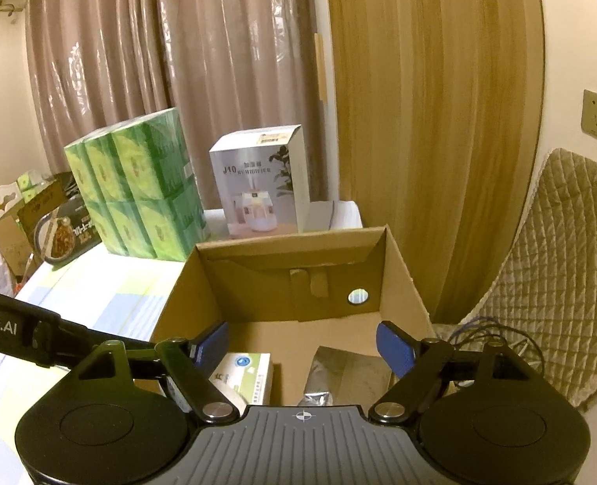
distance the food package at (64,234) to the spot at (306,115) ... 110.7 cm.
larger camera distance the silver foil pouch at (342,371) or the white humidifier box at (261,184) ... The white humidifier box.
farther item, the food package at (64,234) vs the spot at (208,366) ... The food package at (64,234).
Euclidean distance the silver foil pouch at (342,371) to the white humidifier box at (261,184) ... 31.9 cm.
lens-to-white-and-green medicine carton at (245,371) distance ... 28.0 cm.
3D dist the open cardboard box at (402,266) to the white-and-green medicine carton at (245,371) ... 18.7 cm.
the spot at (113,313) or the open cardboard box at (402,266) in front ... The open cardboard box at (402,266).
